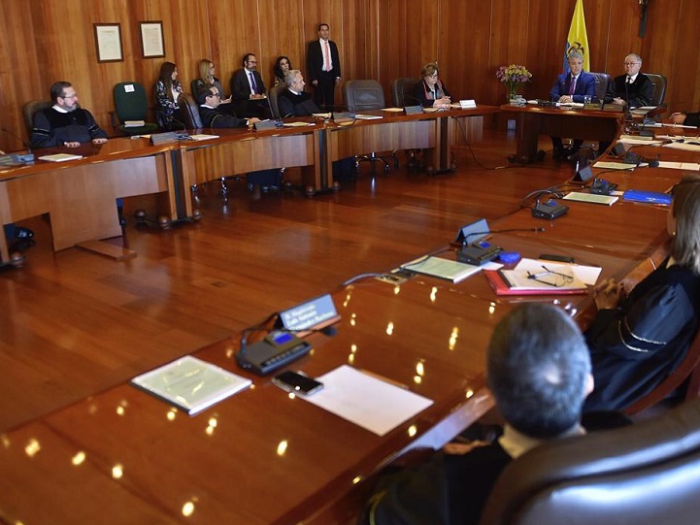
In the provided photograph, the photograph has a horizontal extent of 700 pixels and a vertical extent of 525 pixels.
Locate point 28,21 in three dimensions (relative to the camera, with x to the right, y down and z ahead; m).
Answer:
(-3.04, -2.28, 6.97)

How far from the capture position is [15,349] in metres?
3.47

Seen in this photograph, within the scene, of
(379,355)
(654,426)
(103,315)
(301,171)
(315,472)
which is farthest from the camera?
(301,171)

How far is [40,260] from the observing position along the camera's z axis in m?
4.79

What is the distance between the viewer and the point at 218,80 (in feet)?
27.6

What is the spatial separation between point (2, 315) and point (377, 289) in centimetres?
246

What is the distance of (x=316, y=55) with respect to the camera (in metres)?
9.56

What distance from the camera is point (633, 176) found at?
13.7 feet

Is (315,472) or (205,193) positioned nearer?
(315,472)

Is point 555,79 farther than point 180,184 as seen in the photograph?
Yes

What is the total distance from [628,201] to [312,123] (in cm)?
350

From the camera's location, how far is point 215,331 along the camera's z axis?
360 centimetres

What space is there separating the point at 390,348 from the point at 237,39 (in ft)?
24.8

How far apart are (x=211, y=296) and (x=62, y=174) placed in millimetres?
1518

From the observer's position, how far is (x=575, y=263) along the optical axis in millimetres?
2578

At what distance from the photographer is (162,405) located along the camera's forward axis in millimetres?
1645

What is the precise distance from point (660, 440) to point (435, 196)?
5443mm

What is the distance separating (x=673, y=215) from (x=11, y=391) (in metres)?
2.65

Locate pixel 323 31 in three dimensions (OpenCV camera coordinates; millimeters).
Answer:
(-341, -3033, 9574)

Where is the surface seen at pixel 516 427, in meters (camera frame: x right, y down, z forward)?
(0.28, 0.27, 1.19)

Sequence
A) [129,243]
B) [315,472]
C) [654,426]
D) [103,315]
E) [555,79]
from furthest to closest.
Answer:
[555,79]
[129,243]
[103,315]
[315,472]
[654,426]

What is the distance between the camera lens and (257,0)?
8.92 m
